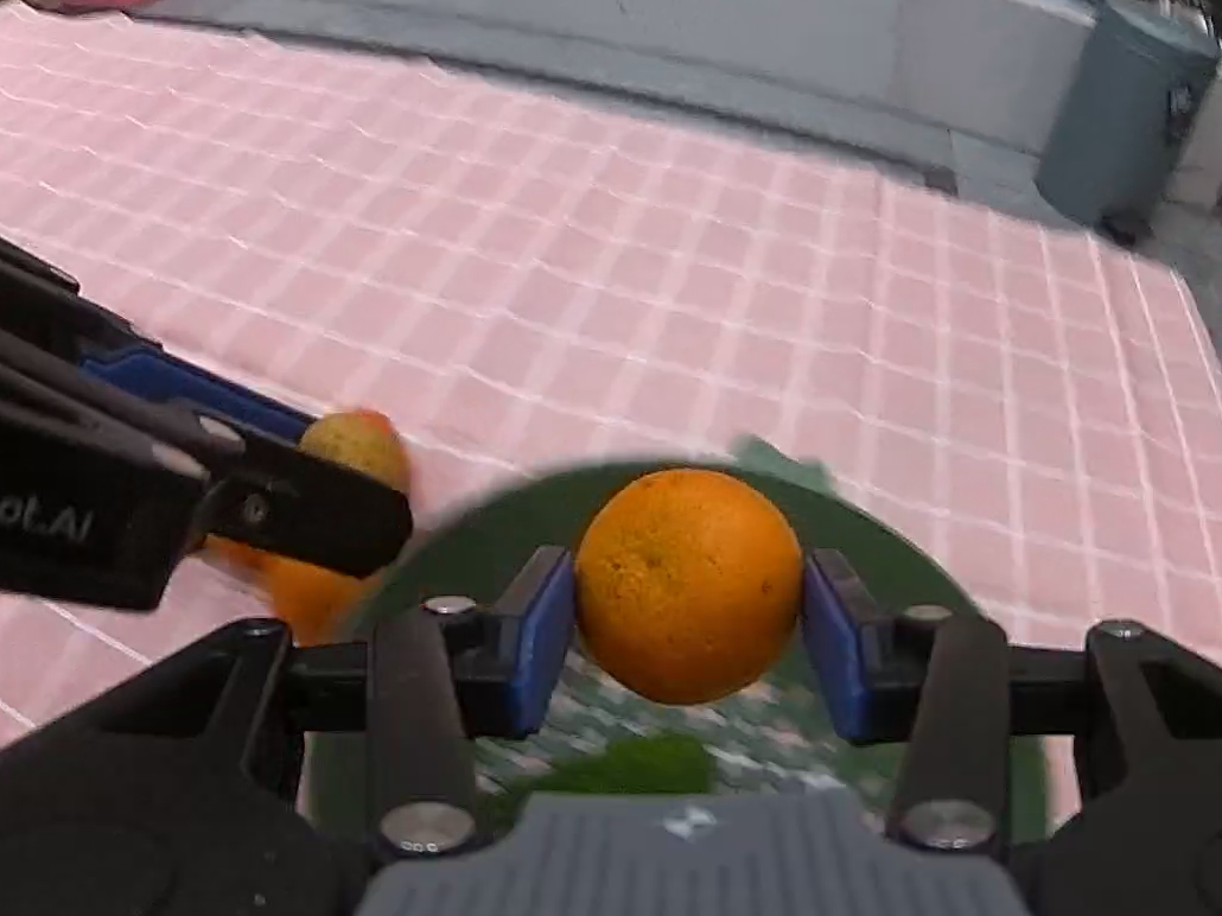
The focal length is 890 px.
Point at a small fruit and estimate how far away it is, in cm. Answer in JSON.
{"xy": [687, 568], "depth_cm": 13.5}
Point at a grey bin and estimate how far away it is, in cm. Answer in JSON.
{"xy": [1141, 82], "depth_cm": 131.2}
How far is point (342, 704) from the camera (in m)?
0.091
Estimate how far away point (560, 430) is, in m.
0.391
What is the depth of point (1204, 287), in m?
1.435
